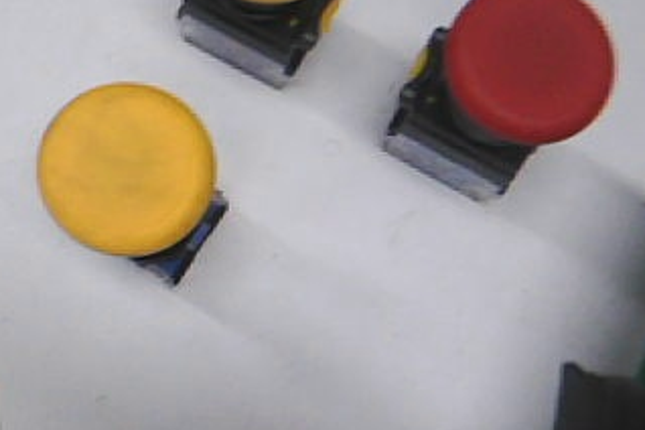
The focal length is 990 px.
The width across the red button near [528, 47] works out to 3.8 centimetres.
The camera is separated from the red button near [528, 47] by 22.4 centimetres.
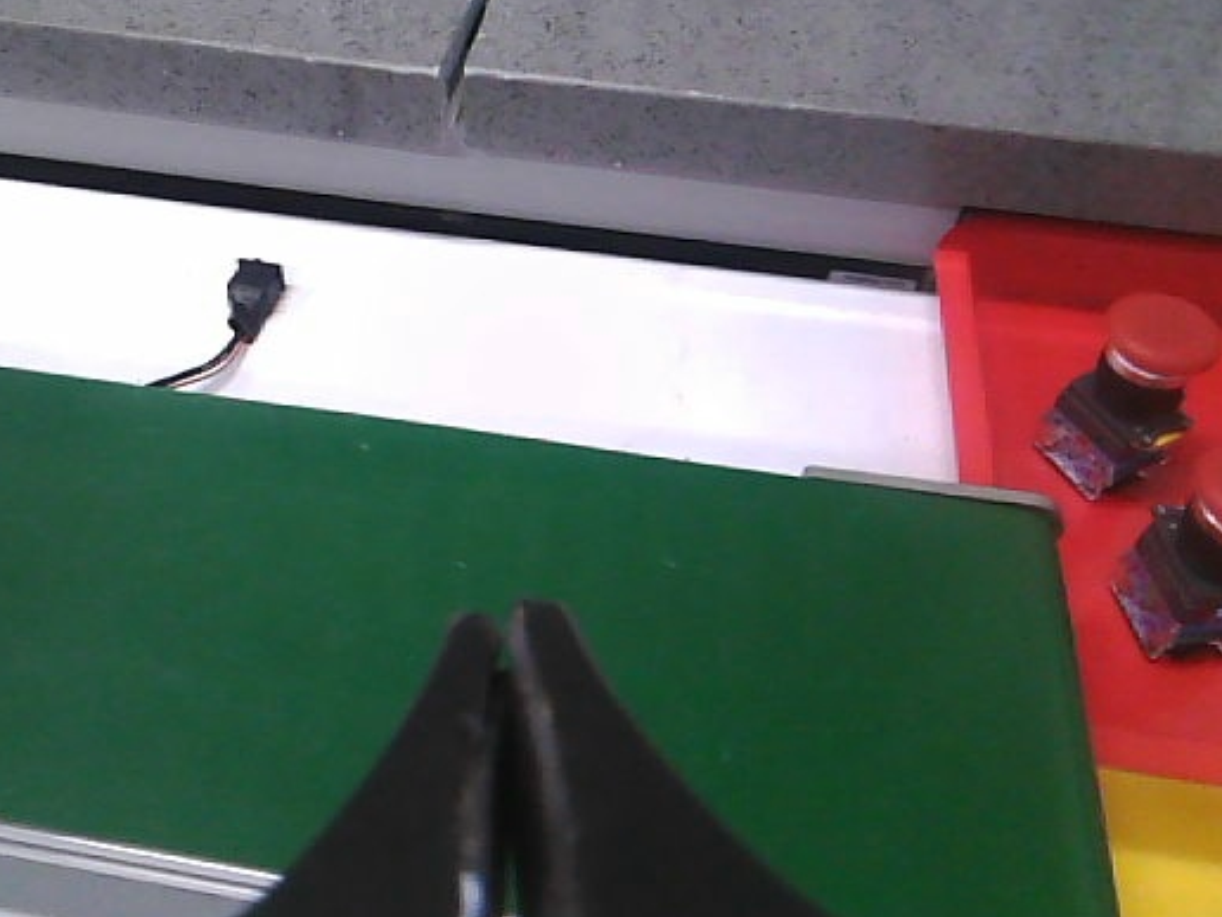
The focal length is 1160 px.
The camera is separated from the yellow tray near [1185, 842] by 35.4 centimetres.
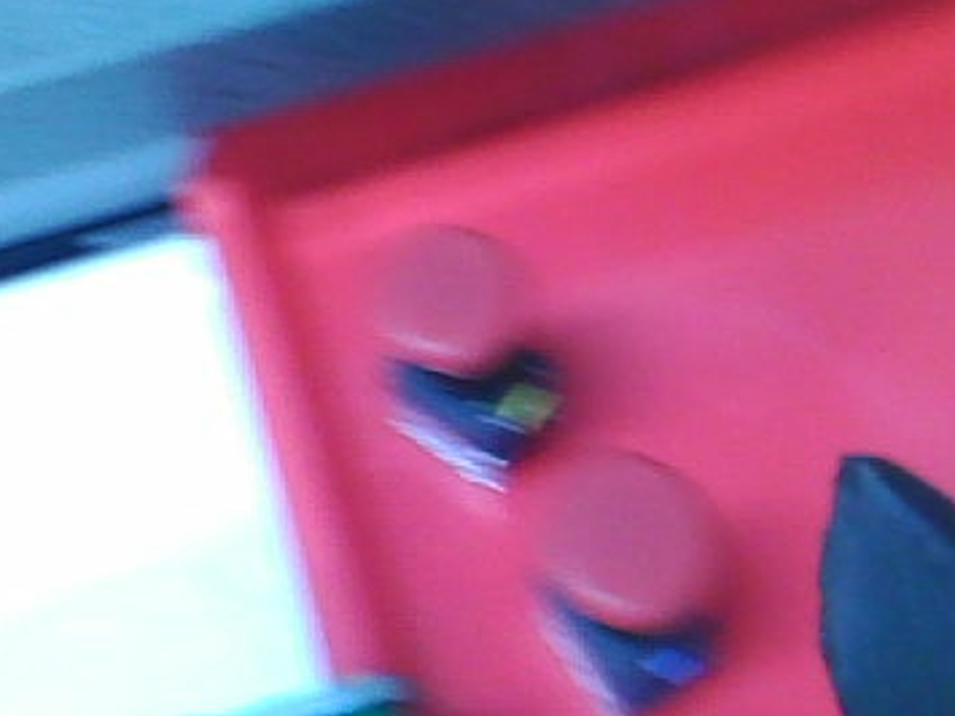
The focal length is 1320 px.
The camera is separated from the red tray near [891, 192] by 40.8 centimetres.
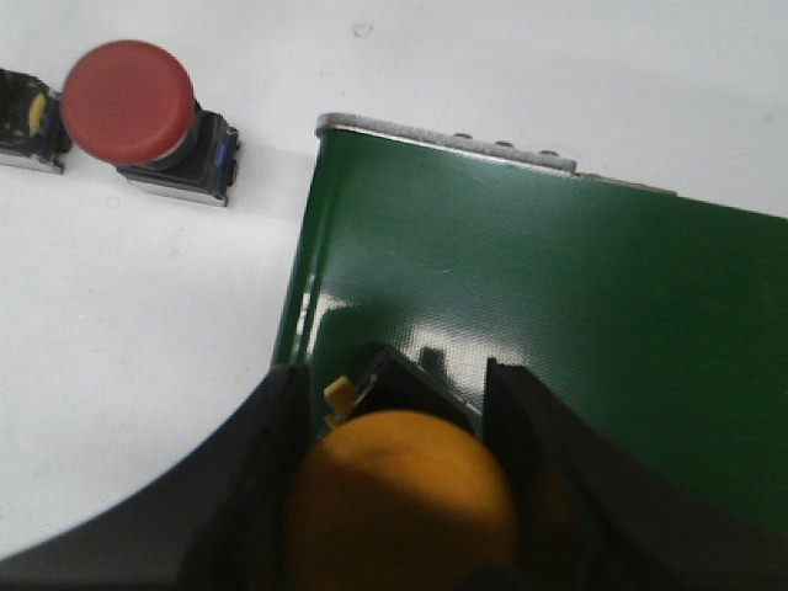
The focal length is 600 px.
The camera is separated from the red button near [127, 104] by 17.9 centimetres.
